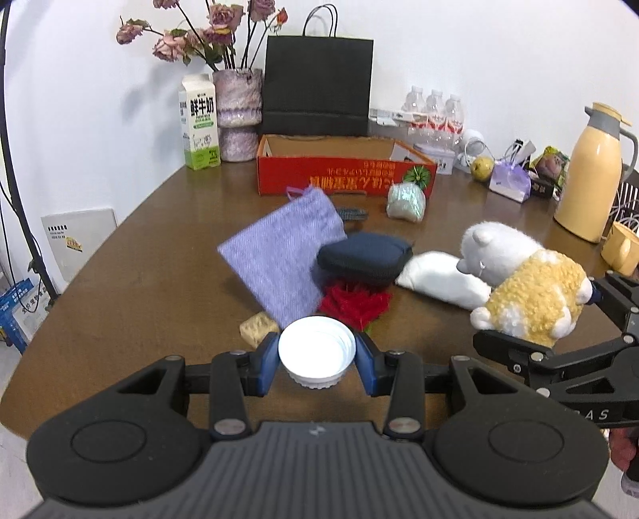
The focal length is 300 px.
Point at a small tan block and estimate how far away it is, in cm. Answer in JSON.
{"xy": [257, 327], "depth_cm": 23.7}
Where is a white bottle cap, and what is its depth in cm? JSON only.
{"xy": [316, 351], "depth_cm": 14.3}
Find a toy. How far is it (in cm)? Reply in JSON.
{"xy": [527, 287], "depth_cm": 14.4}
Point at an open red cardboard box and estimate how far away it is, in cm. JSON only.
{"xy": [344, 176], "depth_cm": 49.8}
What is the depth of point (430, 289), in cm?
28.3
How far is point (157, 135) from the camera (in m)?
0.73
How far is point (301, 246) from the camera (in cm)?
28.0
